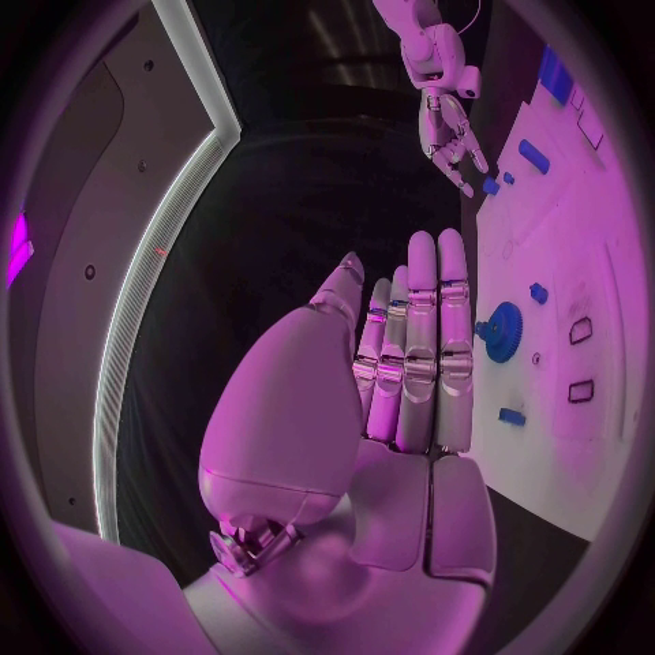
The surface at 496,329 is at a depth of 18 cm.
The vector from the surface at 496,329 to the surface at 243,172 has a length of 123 cm.
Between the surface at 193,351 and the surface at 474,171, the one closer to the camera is the surface at 474,171.
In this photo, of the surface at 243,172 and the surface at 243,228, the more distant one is the surface at 243,172.
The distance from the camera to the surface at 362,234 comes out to 62 cm.
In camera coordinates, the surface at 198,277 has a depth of 74 cm.
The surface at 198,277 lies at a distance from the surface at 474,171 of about 109 cm.
